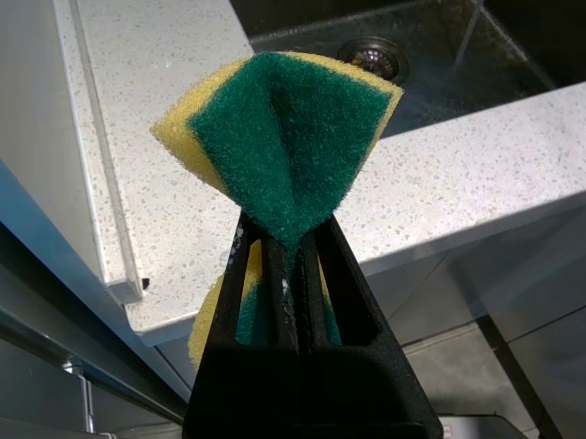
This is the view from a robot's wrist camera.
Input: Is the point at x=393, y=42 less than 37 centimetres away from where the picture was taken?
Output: no
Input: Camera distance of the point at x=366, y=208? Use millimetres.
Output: about 369 millimetres
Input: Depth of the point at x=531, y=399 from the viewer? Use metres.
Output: about 1.11 metres
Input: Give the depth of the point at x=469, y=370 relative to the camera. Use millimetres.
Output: about 1186 millimetres
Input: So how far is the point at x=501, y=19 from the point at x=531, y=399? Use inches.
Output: about 33 inches
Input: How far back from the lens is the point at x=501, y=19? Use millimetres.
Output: about 807 millimetres
